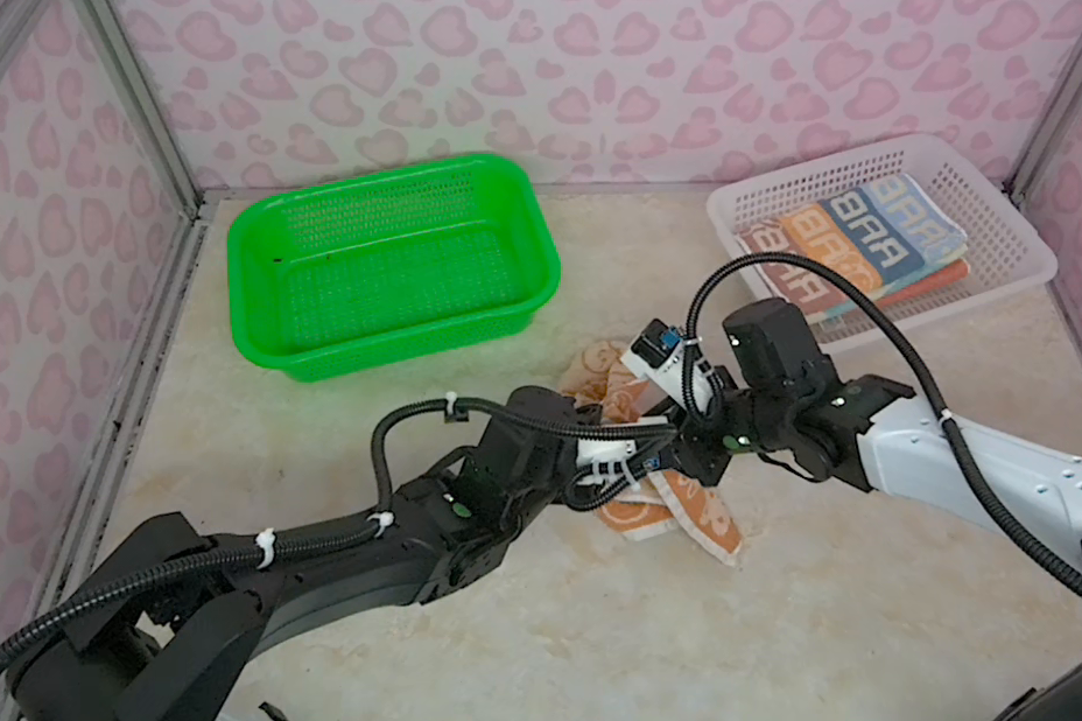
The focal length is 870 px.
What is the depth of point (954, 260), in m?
1.09
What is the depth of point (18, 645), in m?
0.40
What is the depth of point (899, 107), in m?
1.17
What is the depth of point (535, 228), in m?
1.07
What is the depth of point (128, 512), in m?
0.95
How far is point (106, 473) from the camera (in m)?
1.00
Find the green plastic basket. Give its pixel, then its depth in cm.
(327, 279), 113.6 cm
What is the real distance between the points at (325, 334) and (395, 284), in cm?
11.1
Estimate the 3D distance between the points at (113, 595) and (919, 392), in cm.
52.5
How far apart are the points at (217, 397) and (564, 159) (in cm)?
55.2
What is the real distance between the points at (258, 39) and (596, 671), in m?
0.82
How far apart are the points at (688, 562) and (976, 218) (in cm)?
57.2
